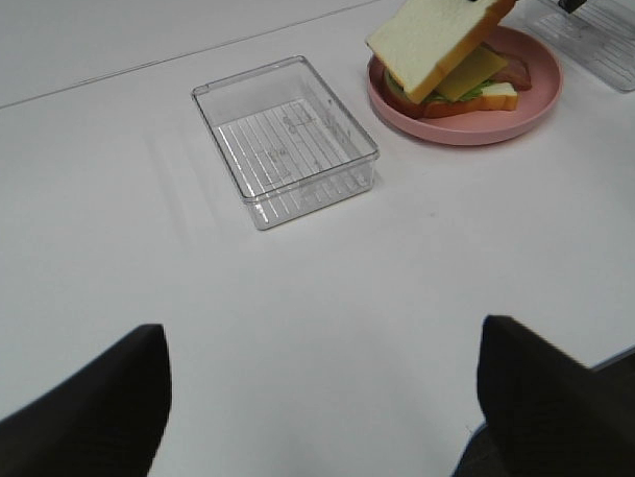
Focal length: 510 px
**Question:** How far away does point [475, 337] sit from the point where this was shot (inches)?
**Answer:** about 15.5 in

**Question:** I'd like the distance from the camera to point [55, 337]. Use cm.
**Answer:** about 42.3 cm

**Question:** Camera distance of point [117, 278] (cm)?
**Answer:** about 45.6 cm

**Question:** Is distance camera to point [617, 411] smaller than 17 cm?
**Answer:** yes

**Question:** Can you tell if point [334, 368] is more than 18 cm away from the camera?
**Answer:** yes

